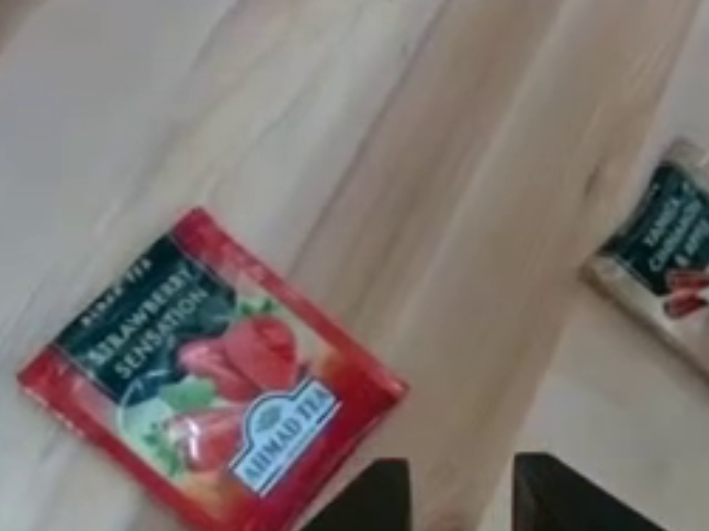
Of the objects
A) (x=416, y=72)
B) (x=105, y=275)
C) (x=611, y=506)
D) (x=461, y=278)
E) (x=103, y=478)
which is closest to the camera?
(x=611, y=506)

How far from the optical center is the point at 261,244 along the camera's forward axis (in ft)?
0.834

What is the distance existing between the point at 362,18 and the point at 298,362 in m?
0.116

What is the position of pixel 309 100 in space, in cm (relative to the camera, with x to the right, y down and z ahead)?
(-1.3, -4.8, 27.6)

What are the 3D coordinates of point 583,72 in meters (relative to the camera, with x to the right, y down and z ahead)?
(0.075, -0.063, 0.303)

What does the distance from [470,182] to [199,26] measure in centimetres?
9.2

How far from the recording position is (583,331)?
26.6 cm

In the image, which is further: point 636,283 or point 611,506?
point 636,283

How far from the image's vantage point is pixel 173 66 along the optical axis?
271mm

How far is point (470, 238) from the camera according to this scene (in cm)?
27.0

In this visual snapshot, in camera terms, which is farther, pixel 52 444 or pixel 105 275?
pixel 105 275

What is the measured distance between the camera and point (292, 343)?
0.242 m

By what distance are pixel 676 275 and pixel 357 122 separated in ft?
0.350

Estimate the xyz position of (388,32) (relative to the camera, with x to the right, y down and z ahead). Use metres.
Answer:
(0.011, -0.072, 0.292)

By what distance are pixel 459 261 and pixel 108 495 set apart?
116 millimetres

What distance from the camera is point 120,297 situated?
23.6cm

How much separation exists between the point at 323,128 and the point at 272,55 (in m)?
0.028

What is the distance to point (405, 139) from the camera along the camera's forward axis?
0.912ft

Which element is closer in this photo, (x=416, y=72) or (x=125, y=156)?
(x=125, y=156)

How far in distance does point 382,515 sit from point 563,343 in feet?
0.610

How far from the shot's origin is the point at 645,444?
25.6 cm

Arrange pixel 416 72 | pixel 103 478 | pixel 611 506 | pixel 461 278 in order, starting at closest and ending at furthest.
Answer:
pixel 611 506
pixel 103 478
pixel 461 278
pixel 416 72

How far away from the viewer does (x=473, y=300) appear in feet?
0.859
